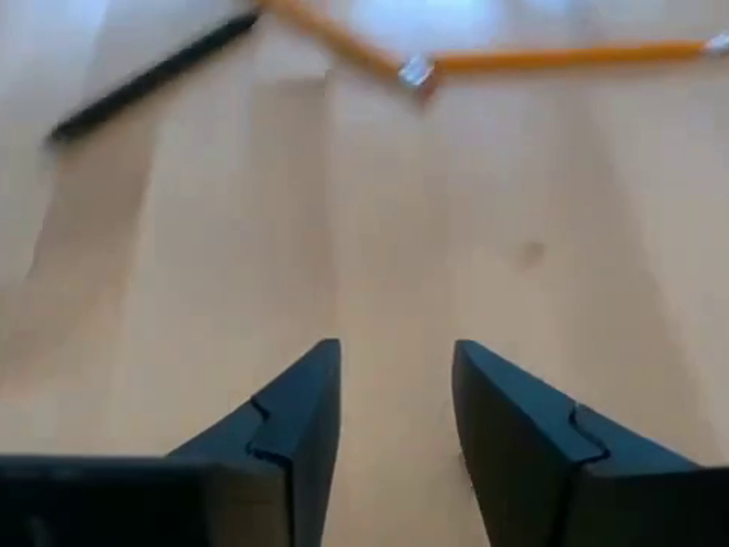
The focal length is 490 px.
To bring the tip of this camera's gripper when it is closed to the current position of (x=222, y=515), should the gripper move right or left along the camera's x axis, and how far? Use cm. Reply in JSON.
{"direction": "left", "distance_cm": 1.8}

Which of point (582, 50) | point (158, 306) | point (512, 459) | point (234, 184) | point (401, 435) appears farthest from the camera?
point (582, 50)

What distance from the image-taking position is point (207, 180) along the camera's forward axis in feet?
0.798

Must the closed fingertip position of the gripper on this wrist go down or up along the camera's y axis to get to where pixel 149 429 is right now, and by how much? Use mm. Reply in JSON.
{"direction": "down", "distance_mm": 40}

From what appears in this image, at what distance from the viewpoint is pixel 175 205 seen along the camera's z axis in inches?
9.30

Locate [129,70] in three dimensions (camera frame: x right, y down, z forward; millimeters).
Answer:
(-136, -117, 280)

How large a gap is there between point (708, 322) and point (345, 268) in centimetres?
15.4

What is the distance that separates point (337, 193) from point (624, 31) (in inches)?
8.02

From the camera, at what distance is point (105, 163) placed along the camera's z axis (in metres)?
0.249

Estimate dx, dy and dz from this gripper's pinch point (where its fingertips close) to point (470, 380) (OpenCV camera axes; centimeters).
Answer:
(1.2, 0.0, -1.7)

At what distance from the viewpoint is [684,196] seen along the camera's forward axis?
237 millimetres

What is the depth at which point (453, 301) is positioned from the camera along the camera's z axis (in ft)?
0.697

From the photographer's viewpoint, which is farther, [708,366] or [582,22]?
[582,22]

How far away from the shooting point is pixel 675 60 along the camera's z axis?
11.07 inches

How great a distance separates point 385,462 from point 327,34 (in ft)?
0.791

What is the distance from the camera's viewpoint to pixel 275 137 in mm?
256

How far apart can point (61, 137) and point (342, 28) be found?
16.9cm

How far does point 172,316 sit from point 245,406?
0.500 ft

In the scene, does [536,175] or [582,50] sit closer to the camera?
[536,175]

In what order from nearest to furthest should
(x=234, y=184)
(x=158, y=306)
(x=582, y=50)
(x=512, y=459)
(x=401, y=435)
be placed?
(x=512, y=459)
(x=401, y=435)
(x=158, y=306)
(x=234, y=184)
(x=582, y=50)

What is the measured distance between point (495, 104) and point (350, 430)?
18.7 centimetres

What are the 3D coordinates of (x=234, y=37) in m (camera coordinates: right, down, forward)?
(-0.078, -0.141, 0.292)

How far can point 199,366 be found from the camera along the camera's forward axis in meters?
0.199

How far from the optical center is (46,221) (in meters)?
0.232

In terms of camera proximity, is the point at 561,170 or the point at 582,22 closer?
the point at 561,170

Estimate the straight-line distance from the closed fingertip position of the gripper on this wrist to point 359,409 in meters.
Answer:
0.089

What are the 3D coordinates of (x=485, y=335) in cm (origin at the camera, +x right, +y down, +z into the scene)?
(5.0, 2.6, 20.5)
